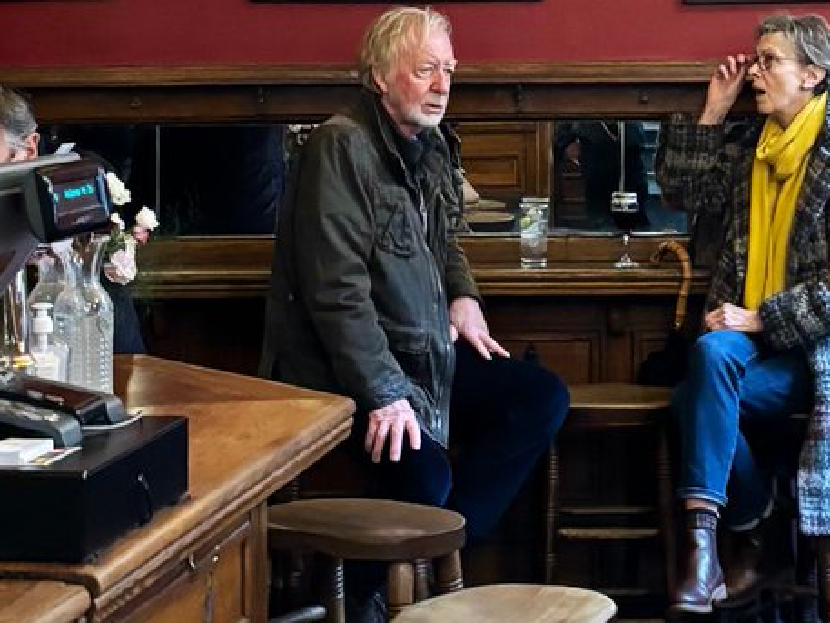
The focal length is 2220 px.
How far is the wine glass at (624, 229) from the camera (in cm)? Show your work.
Opposite edges: (623, 188), (633, 268)
Physical size: about 21.8 cm
Size in the image = sqrt((633 - 623)^2 + (268 - 188)^2) = 81 px
Depth = focal length * physical size / size in the image = 2220 * 21.8 / 81 = 597.5 cm
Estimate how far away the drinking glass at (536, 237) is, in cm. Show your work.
Opposite edges: (533, 197), (533, 269)
Physical size: about 19.2 cm
Size in the image = 269 - 197 = 72 px
Depth = focal length * physical size / size in the image = 2220 * 19.2 / 72 = 592.0 cm
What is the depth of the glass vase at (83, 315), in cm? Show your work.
Opposite edges: (78, 239), (89, 390)
Physical size: about 20.9 cm
Size in the image = sqrt((89 - 78)^2 + (390 - 239)^2) = 151 px
Depth = focal length * physical size / size in the image = 2220 * 20.9 / 151 = 307.3 cm
